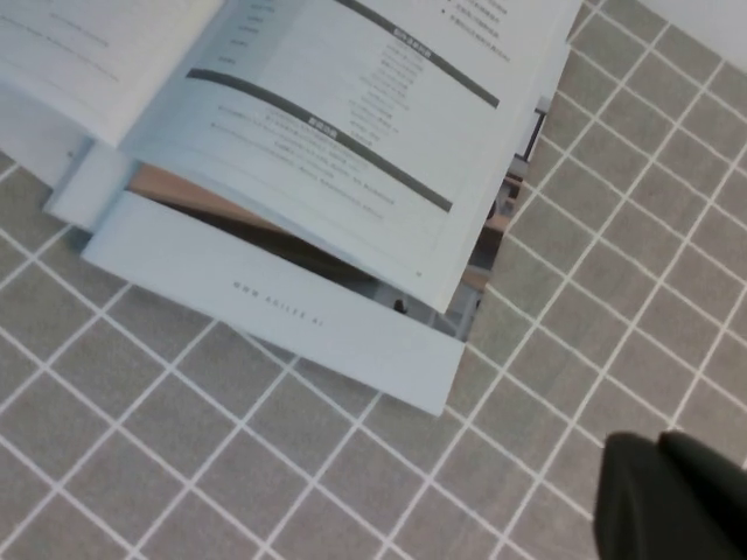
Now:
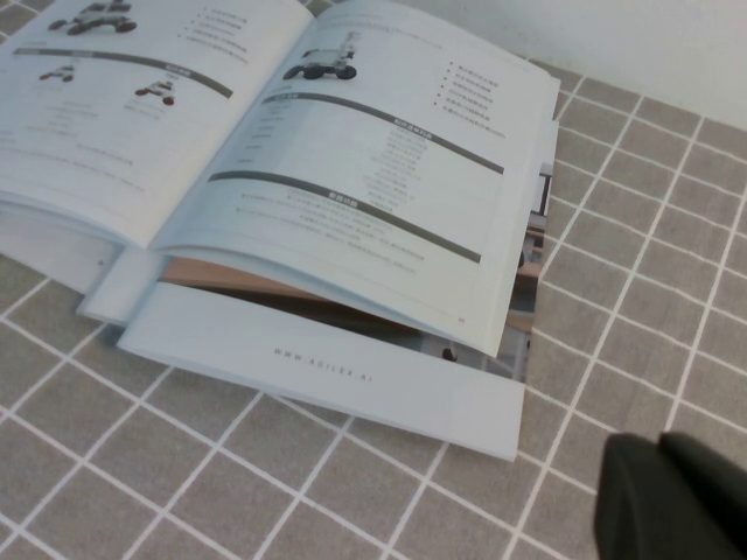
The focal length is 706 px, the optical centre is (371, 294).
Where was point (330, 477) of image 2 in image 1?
[271, 411]
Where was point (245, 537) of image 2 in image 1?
[189, 456]
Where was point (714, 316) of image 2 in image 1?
[662, 293]
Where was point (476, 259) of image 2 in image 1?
[447, 208]
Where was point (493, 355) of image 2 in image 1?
[441, 311]
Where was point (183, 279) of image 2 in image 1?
[152, 192]
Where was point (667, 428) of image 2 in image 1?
[585, 401]
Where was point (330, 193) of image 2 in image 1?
[311, 118]
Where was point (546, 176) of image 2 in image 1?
[541, 113]
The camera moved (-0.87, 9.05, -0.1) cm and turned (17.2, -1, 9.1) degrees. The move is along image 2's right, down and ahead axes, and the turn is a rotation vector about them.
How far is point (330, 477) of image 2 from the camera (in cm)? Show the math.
Same point in image 1: (271, 411)
Lens distortion: small
With the camera's turn undone = (271, 411) rotated by (-17.2, 1, -9.1) degrees = (313, 662)
Disparity in y = 662 - 477 = 185 px
Pixels from centre = 662 - 294 = 368 px
Depth = (focal length * move down - pixels from centre * move ahead) / disparity = (706 * 9.05 - 368 * (-0.1)) / 185 = (6389.3 - (-36.8)) / 185 = 6426.1 / 185 = 34.7 cm
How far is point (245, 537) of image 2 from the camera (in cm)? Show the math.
Same point in image 1: (189, 456)
Lens distortion: small
With the camera's turn undone = (189, 456) rotated by (-17.2, 1, -9.1) degrees = (229, 733)
Disparity in y = 733 - 537 = 196 px
Pixels from centre = 733 - 294 = 439 px
Depth = (focal length * move down - pixels from centre * move ahead) / disparity = (706 * 9.05 - 439 * (-0.1)) / 196 = (6389.3 - (-43.9)) / 196 = 6433.2 / 196 = 32.8 cm
